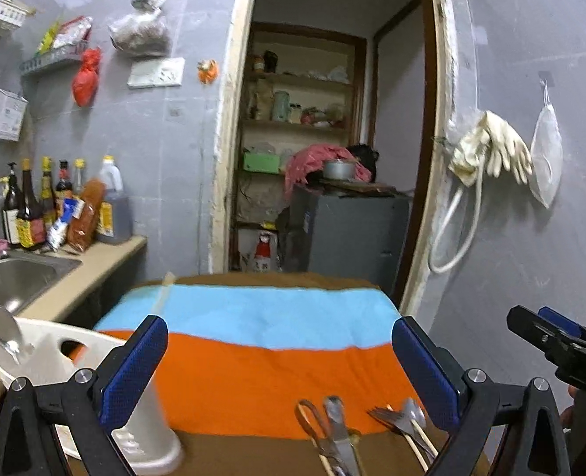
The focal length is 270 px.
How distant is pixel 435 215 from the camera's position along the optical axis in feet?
2.755

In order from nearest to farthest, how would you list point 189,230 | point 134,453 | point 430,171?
1. point 134,453
2. point 189,230
3. point 430,171

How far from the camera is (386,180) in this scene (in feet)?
5.211

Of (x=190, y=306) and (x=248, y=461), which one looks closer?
(x=248, y=461)

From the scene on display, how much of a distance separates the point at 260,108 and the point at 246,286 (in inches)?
67.58

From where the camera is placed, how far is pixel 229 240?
2.828ft

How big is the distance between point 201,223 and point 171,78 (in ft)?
1.470

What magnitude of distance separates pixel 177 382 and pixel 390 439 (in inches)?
10.20

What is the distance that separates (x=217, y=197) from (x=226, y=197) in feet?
0.091

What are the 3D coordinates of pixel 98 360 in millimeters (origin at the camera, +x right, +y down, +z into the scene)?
(-166, 106, 169)

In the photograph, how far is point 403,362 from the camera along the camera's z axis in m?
0.096

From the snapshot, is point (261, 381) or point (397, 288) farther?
point (397, 288)

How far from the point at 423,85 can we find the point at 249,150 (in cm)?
128.6

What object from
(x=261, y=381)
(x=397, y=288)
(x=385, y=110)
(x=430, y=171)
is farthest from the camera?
(x=385, y=110)

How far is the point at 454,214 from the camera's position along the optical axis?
2.695 ft

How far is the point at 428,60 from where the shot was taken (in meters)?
0.772

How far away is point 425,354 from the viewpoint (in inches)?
3.16

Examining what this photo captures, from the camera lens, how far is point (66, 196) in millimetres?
617

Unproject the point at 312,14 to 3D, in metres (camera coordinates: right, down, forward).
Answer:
(0.181, -1.762, 1.582)

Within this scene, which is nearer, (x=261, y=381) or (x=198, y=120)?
(x=261, y=381)

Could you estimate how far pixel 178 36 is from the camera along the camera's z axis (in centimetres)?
58.2

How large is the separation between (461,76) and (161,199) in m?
1.097

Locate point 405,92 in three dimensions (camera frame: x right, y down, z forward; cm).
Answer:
(65.3, -83.0, 129.0)
